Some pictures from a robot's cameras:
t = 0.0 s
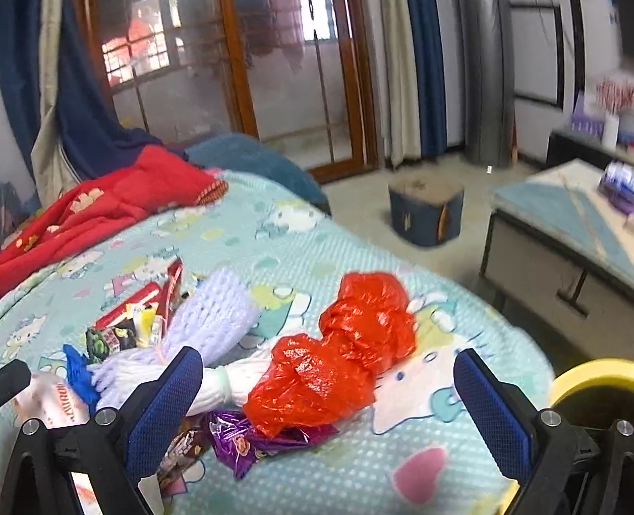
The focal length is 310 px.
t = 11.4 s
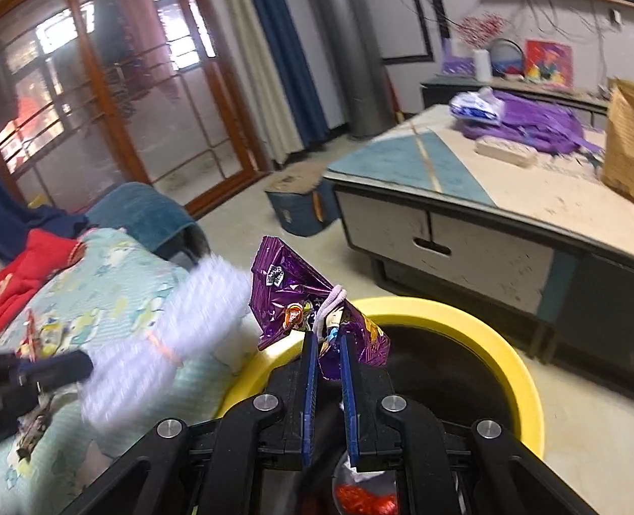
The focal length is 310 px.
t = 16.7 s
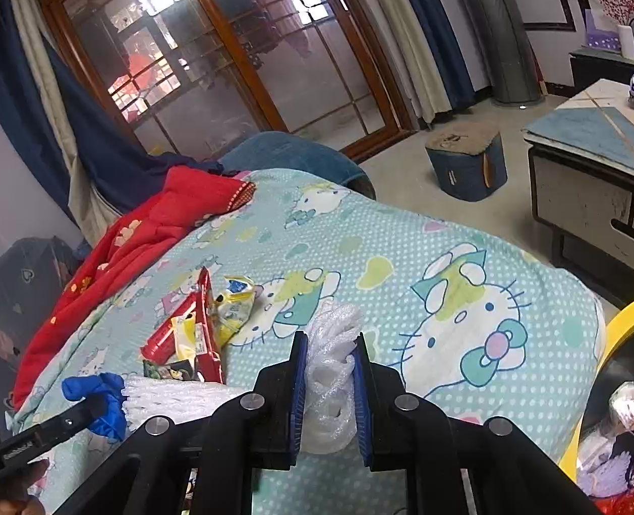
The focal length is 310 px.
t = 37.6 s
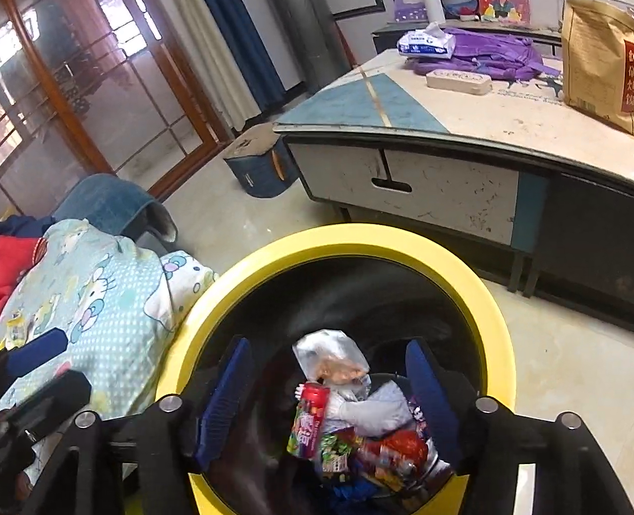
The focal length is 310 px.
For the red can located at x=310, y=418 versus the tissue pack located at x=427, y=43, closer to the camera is the red can.
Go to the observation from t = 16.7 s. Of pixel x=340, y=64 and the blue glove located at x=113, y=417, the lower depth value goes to the blue glove located at x=113, y=417.
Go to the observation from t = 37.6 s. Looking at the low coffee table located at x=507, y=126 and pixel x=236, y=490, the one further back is the low coffee table located at x=507, y=126.
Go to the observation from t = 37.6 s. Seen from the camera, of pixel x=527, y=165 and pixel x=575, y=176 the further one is pixel x=527, y=165.
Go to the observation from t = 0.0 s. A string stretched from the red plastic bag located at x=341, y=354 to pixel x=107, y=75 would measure 6 ft.
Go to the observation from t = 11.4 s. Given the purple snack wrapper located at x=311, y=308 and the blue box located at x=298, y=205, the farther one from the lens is the blue box.
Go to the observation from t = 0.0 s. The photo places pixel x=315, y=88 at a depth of 6 ft.
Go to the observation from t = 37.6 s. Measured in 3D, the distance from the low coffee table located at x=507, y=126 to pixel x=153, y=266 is 2 ft.
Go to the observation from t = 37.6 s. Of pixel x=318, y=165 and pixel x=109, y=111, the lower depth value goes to pixel x=318, y=165.
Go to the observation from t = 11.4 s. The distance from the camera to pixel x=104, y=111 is 5 ft.
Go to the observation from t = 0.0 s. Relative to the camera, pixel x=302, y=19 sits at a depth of 5 ft.
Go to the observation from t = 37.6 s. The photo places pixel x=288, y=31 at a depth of 6 ft.
